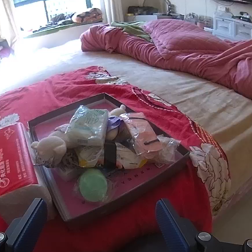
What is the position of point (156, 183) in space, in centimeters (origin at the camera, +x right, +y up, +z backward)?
(4.8, -8.6, -26.0)

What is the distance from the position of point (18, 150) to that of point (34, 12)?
3713 mm

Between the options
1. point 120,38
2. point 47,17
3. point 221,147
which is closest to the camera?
point 221,147

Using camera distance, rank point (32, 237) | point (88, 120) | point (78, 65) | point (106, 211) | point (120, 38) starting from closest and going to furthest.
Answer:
point (32, 237), point (106, 211), point (88, 120), point (78, 65), point (120, 38)

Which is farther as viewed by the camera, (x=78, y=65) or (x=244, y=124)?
(x=78, y=65)

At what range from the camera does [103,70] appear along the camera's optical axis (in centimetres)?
77.8

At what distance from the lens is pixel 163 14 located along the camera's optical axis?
2.46m

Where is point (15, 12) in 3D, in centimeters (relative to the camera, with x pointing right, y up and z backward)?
(-152.8, 179.7, -187.6)

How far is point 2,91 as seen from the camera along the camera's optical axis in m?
0.74

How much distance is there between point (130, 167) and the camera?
0.27 metres

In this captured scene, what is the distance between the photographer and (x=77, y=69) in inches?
32.86

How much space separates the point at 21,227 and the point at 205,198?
0.28 metres

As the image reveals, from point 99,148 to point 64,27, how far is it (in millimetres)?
3083

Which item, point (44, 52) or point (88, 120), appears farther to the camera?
point (44, 52)

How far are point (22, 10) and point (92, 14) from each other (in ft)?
4.57

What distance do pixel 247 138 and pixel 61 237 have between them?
0.45m

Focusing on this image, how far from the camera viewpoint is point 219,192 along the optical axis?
293 mm

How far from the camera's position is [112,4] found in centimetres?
255.8

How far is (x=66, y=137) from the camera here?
0.804ft

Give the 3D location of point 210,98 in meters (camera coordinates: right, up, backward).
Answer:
(0.269, 0.094, -0.515)

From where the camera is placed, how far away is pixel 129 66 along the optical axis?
822mm

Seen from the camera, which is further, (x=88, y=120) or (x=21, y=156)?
(x=88, y=120)

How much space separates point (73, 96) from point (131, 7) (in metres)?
3.23
